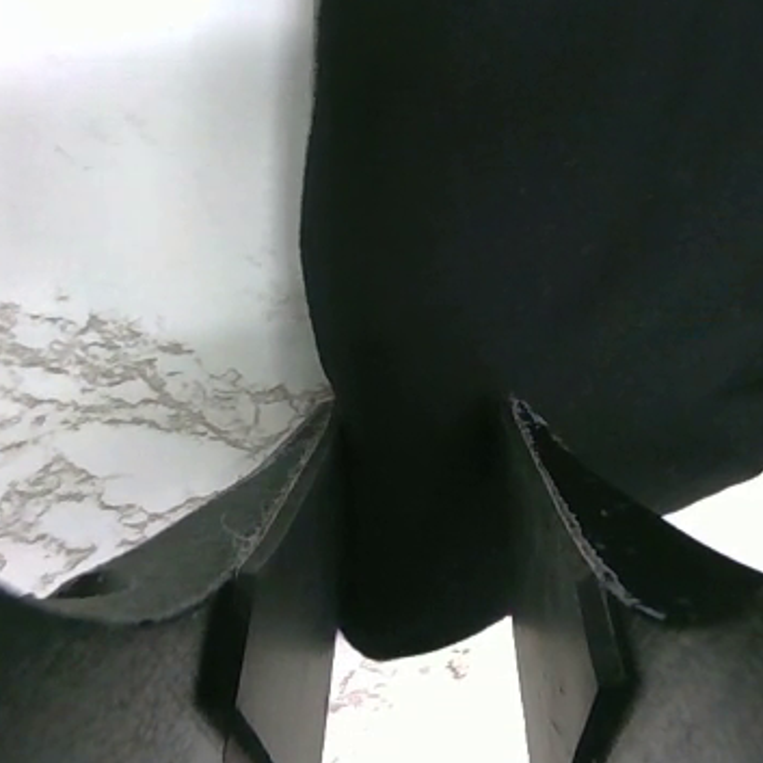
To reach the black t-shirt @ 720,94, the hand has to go right.
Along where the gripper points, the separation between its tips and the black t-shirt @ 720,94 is six centimetres.
